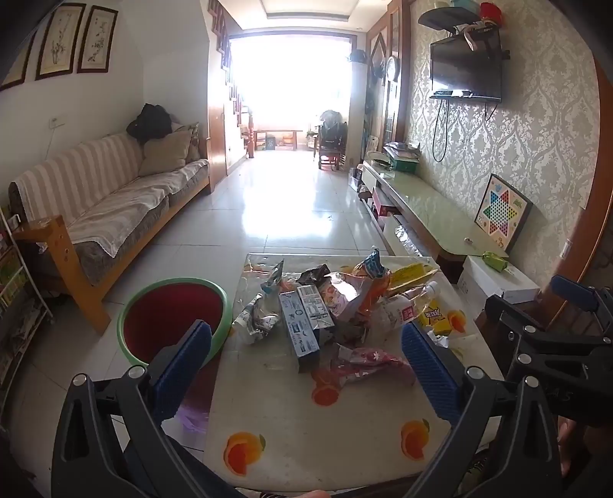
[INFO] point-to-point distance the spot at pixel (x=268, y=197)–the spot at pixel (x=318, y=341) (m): 2.006
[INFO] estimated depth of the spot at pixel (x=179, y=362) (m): 0.079
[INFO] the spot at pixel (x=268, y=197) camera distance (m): 2.212
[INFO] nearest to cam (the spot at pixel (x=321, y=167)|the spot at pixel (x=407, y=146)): spot at pixel (x=407, y=146)
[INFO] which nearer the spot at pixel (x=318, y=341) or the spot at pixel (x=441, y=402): spot at pixel (x=441, y=402)
